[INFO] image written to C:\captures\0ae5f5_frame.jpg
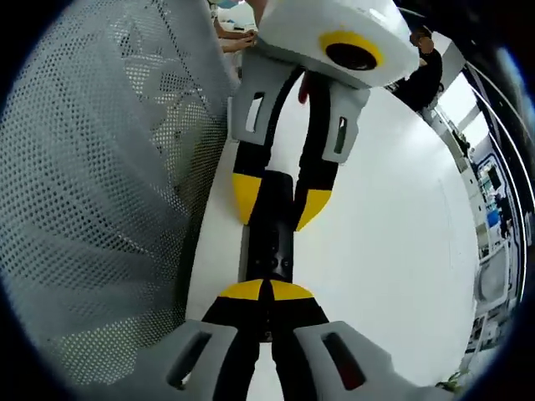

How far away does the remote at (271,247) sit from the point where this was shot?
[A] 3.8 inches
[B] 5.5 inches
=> B
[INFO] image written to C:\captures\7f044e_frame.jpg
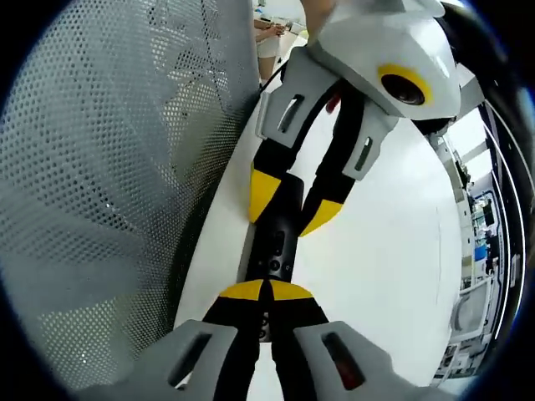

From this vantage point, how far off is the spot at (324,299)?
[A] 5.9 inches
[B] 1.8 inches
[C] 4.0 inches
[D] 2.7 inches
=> A
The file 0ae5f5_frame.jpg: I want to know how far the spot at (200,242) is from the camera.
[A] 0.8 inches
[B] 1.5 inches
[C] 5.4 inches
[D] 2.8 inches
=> C
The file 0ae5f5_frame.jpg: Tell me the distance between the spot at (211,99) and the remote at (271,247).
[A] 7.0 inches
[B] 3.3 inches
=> A
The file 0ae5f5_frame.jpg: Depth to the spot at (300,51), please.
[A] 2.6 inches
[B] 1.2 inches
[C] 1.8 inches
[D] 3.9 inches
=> A
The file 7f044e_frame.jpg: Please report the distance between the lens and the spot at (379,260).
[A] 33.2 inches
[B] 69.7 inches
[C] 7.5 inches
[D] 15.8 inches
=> C
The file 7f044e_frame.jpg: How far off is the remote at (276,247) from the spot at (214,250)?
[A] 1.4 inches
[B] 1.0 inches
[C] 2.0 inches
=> C
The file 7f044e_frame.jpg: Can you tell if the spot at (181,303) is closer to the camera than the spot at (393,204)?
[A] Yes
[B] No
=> A
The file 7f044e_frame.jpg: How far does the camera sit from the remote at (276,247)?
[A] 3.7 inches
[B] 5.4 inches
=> B
